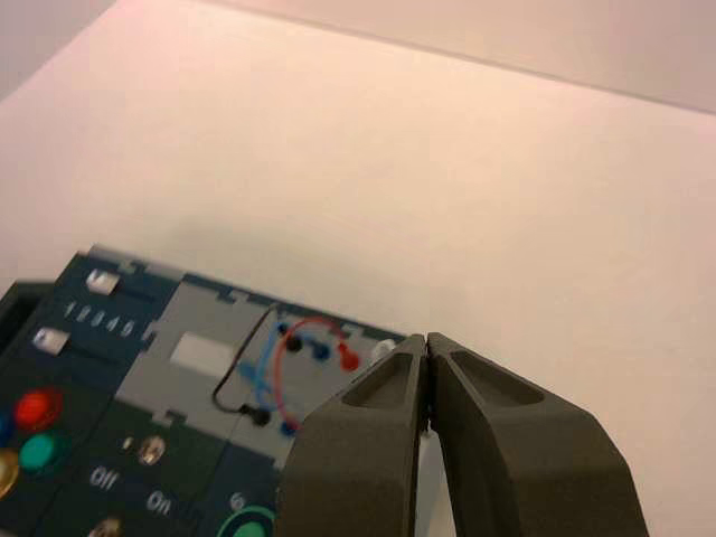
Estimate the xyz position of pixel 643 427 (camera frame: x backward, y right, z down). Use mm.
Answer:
(-369, 235, 131)

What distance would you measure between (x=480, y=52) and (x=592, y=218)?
26.9 centimetres

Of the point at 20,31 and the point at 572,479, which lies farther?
the point at 20,31

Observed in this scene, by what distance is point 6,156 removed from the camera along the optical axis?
648 millimetres

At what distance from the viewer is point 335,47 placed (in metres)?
0.66

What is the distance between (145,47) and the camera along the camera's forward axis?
0.72m

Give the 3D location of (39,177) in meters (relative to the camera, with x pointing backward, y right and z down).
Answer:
(-0.620, -0.390, -0.113)

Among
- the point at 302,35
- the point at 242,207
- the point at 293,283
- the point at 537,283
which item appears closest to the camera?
the point at 537,283

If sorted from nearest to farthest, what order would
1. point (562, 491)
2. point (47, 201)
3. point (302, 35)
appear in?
point (562, 491), point (47, 201), point (302, 35)

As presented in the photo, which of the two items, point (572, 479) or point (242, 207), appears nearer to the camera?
point (572, 479)

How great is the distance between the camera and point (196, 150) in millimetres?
600

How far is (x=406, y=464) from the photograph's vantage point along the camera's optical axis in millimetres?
71

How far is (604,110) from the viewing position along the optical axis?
20.89 inches

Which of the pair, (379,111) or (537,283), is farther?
(379,111)

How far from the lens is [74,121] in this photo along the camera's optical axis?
662 mm

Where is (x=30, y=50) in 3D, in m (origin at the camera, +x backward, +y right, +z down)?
(-0.710, -0.459, -0.308)

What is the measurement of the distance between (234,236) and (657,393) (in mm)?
436

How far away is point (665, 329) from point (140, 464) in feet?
1.43

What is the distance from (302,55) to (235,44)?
0.11m

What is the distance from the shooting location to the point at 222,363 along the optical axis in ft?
1.20

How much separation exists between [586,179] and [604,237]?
74 millimetres

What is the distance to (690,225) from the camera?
44.5cm

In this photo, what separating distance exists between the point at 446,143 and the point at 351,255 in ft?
0.58
